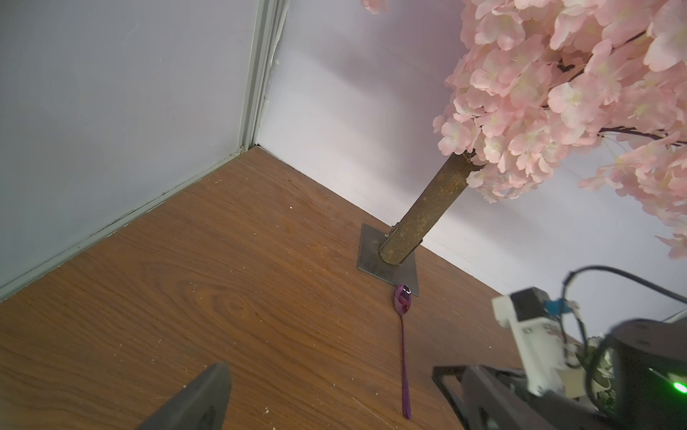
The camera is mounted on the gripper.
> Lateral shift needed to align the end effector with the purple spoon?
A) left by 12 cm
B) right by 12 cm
B) right by 12 cm
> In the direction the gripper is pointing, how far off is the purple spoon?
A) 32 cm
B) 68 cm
A) 32 cm
